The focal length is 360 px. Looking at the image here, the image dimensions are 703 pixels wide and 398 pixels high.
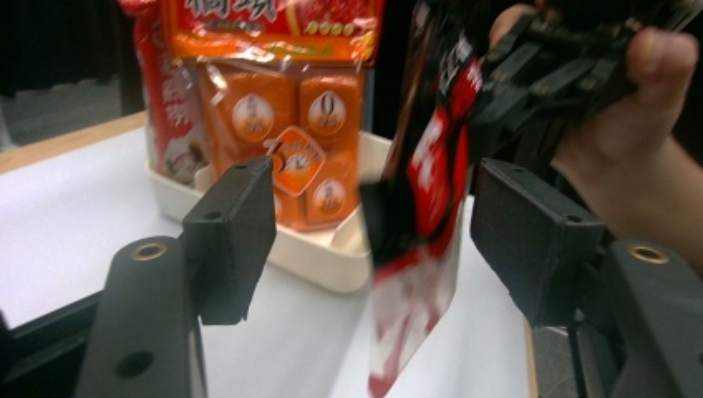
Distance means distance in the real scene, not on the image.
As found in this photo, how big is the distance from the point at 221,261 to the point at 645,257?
0.084 m

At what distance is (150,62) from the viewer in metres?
0.268

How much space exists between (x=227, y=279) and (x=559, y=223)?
0.233 feet

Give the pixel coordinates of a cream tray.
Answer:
(332, 266)

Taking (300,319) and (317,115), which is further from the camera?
(317,115)

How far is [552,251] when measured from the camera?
0.075 m

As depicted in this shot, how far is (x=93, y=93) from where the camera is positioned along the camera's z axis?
6.939 feet

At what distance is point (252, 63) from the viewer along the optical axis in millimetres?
284

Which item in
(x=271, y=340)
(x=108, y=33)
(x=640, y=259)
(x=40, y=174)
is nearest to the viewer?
(x=640, y=259)

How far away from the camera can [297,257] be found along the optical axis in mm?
287

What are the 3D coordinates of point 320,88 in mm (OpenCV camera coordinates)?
(-25, -96, 314)

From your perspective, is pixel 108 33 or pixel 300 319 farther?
pixel 108 33

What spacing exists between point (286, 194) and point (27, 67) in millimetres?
2340

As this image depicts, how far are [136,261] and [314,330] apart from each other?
0.711 feet

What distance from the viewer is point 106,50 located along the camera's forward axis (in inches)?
87.10

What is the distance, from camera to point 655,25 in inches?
7.17

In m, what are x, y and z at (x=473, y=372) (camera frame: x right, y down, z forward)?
(0.092, 0.129, 0.265)

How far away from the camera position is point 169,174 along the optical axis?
310 millimetres
